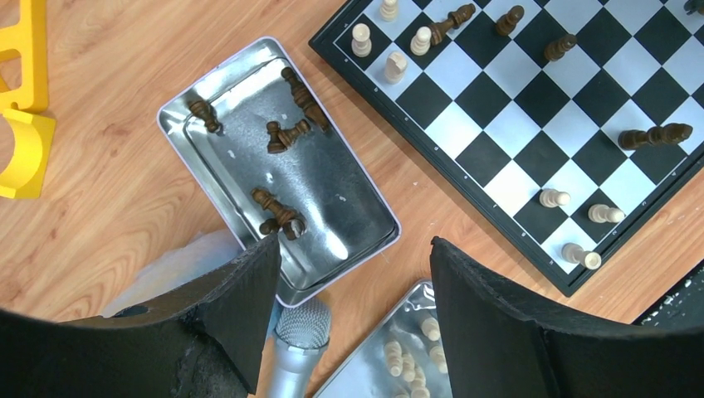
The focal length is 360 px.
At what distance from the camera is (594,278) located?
1.090ft

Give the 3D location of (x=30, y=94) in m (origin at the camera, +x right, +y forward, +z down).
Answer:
(-0.287, 0.310, -0.095)

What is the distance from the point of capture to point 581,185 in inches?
12.07

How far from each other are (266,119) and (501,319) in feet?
0.945

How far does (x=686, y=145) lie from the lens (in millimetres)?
304

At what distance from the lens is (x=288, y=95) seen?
1.053 feet

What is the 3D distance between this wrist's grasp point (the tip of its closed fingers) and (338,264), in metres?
0.187

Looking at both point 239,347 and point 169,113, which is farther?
point 169,113

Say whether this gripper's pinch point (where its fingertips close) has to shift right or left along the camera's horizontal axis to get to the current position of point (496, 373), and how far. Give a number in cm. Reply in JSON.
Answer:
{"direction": "right", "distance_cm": 3.3}

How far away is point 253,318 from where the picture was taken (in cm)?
10.9

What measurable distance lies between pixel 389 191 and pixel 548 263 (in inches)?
5.98

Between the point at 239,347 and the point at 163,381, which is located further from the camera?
the point at 239,347

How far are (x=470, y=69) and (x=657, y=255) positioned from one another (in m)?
0.247

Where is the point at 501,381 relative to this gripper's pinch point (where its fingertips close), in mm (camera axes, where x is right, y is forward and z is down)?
(33, -72, 22)

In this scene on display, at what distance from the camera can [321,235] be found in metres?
0.331

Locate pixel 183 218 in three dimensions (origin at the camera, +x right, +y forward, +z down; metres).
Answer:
(-0.162, 0.332, 0.015)

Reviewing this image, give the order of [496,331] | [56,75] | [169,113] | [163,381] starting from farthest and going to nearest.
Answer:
[56,75] → [169,113] → [496,331] → [163,381]

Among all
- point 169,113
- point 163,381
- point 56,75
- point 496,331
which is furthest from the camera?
point 56,75

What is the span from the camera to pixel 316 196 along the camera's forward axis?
328 mm

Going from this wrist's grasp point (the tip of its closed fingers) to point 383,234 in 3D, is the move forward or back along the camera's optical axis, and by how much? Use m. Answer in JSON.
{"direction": "forward", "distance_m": 0.178}

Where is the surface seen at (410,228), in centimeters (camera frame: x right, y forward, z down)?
(4.8, 33.1, 2.4)

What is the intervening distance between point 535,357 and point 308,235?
0.278 meters

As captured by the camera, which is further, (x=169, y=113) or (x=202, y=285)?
(x=169, y=113)

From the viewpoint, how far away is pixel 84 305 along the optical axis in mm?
336

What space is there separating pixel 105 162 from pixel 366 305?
0.276 meters

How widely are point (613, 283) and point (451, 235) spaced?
16.0 centimetres

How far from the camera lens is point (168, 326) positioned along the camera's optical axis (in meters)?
0.061
